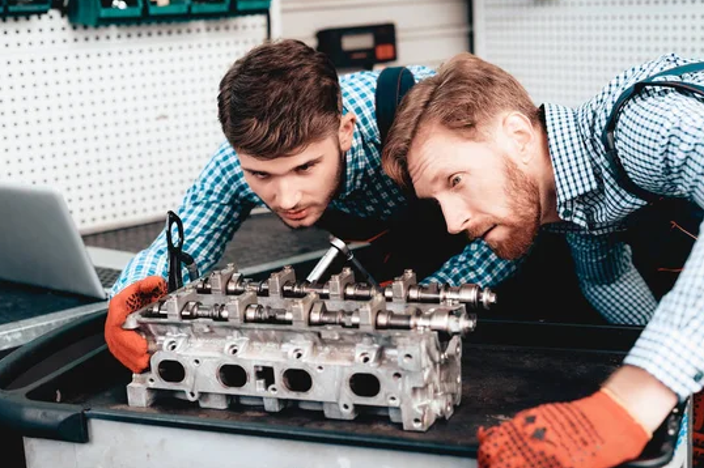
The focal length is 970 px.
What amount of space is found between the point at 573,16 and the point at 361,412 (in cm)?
207

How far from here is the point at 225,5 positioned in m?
2.60

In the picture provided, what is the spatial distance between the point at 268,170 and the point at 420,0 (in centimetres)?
182

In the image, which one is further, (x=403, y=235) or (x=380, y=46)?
(x=380, y=46)

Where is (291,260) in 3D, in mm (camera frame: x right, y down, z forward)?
(-139, 61, 2225)

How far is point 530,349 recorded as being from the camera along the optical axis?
153 cm

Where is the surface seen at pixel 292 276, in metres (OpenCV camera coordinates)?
(-0.09, 0.06, 1.44)

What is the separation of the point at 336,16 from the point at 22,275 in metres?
1.46

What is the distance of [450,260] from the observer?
197 centimetres

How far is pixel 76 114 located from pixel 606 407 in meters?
1.83

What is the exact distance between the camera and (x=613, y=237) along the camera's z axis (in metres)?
1.82

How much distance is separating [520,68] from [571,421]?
90.5 inches

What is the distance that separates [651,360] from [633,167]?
0.42 metres

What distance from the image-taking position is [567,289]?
2216 mm

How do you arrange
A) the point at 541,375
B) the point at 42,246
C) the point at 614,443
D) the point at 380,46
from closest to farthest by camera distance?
the point at 614,443 < the point at 541,375 < the point at 42,246 < the point at 380,46

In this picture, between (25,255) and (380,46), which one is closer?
(25,255)

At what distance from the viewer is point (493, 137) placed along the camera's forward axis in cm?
155

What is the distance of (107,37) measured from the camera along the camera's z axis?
257cm

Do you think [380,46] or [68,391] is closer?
[68,391]

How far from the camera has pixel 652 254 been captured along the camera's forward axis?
1932 millimetres

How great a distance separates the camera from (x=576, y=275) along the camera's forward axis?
7.10ft

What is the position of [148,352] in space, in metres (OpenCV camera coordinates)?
(-0.29, 0.17, 1.38)

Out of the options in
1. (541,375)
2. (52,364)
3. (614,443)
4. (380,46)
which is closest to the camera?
(614,443)
